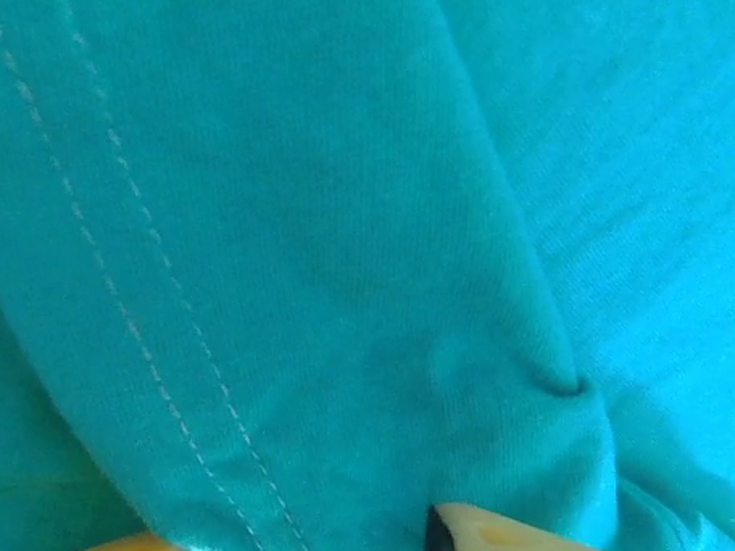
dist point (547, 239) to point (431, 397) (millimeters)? 29 mm
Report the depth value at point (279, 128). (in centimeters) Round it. 8 cm
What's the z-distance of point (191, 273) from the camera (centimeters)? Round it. 8 cm
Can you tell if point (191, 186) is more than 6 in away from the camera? no
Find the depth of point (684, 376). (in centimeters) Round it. 12 cm
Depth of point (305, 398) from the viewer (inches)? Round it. 3 in
